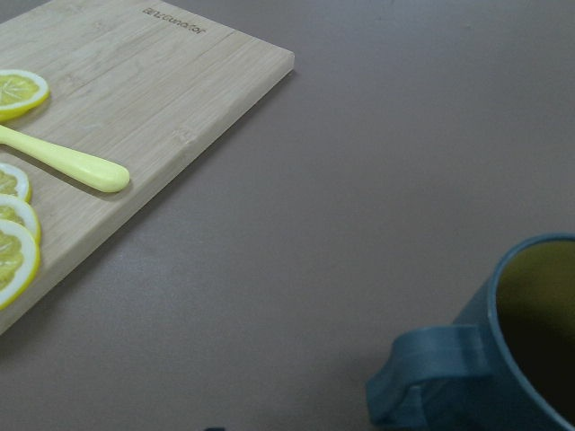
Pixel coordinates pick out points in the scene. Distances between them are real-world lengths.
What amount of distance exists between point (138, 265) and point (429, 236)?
18.6 cm

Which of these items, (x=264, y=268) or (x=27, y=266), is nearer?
(x=27, y=266)

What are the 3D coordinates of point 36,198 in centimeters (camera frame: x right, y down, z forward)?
(-15.2, -1.2, 25.2)

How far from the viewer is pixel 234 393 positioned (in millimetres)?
209

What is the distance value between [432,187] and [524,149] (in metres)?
0.098

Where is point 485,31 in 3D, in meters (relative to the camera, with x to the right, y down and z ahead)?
(0.217, -0.204, 0.457)

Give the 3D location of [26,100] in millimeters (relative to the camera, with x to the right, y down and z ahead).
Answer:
(-185, -84, 295)

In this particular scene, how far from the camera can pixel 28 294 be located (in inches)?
8.61

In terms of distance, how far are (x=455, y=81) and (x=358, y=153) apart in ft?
0.483

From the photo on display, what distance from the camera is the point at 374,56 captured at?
0.411 meters

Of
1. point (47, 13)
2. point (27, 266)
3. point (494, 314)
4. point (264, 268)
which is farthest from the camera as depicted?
point (47, 13)

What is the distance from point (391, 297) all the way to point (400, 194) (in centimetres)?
8.5

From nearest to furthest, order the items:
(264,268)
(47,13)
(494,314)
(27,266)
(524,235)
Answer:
1. (494,314)
2. (27,266)
3. (264,268)
4. (524,235)
5. (47,13)

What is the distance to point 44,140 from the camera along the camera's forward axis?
0.285m

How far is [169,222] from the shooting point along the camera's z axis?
0.271 meters

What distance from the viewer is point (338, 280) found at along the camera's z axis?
0.831 feet

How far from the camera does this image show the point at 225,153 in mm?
313

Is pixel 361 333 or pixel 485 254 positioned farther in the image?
pixel 485 254

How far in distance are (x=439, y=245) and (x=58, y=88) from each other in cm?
30.4

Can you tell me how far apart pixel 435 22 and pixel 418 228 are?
295mm

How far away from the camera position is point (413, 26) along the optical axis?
1.487ft

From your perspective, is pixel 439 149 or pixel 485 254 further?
pixel 439 149

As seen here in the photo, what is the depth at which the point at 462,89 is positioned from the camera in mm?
386
